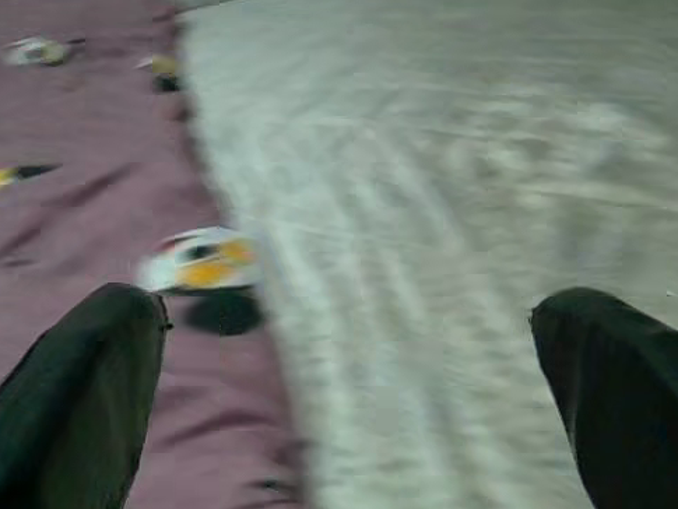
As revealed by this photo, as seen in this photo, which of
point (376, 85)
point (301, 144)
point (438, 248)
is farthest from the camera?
point (376, 85)

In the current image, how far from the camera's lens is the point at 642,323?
82mm

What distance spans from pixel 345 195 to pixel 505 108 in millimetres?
210

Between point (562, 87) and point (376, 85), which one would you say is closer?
point (562, 87)

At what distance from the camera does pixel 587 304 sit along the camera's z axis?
0.303 ft

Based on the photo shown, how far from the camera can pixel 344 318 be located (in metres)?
0.375

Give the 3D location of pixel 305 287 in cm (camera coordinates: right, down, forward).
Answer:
(-2.4, 2.4, 40.7)

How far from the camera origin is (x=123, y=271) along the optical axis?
41.2cm

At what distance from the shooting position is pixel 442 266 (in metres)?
0.403

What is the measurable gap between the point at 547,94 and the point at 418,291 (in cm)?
33.3

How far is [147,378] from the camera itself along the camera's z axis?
0.305 feet

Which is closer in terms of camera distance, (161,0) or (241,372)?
(241,372)

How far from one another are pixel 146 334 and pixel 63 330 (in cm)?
1.7

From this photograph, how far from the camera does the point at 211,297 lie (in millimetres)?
377

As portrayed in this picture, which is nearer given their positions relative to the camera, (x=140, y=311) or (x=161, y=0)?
(x=140, y=311)

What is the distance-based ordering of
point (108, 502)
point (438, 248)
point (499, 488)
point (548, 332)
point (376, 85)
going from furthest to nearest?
point (376, 85)
point (438, 248)
point (499, 488)
point (548, 332)
point (108, 502)

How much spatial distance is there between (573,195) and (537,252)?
0.079 m

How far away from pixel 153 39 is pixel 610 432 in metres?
0.987

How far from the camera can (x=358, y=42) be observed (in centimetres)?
85.3

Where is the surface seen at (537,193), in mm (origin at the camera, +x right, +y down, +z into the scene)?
(156, -48, 458)

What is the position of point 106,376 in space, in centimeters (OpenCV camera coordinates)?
(-3.0, 1.6, 7.2)

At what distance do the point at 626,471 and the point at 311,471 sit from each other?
228 mm

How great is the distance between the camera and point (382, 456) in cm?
28.8
